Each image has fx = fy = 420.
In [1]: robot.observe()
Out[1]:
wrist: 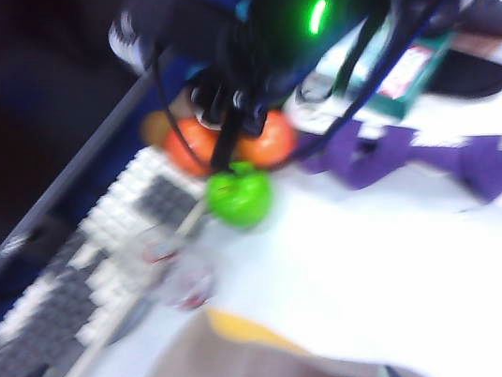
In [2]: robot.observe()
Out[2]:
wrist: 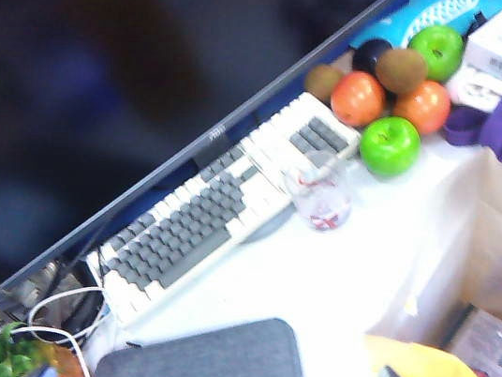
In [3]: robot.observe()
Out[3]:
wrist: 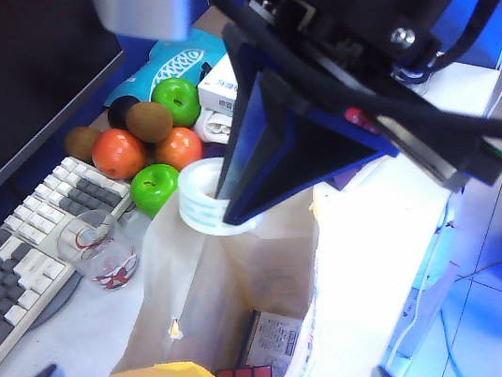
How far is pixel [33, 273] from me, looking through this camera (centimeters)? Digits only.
58.6
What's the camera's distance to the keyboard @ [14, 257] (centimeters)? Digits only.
59.8
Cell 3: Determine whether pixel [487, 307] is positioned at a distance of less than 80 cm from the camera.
No
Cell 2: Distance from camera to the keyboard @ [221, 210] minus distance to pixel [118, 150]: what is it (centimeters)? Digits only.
15.3
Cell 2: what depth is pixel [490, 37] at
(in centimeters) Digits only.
55.1
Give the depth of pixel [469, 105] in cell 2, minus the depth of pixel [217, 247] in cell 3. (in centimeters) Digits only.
19.0
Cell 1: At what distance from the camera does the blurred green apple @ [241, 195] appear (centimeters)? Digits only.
48.9
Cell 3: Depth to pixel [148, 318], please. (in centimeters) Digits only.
27.9
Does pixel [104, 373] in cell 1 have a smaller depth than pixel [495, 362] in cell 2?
No
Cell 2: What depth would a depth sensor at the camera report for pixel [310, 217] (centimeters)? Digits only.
57.4
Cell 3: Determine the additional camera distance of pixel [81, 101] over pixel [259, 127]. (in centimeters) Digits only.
39.6
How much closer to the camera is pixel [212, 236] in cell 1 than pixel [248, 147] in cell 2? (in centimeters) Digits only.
11.6
